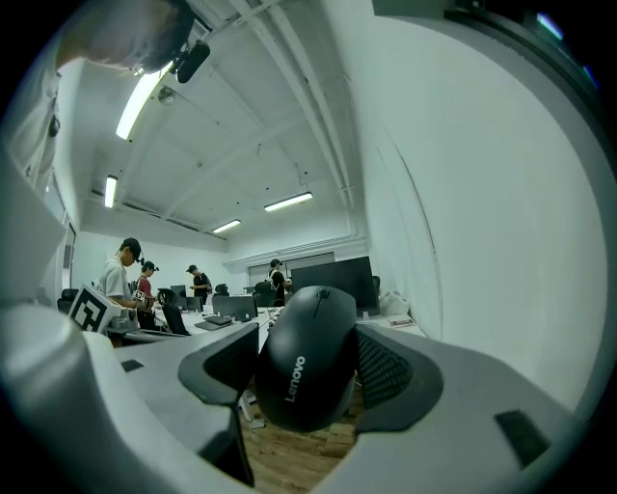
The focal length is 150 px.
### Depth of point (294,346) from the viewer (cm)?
8.2 cm

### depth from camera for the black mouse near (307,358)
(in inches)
3.0 in

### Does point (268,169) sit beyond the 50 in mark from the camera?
Yep

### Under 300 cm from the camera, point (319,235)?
Nope

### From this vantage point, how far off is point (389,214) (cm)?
114.4 cm

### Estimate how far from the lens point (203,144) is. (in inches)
72.8 in

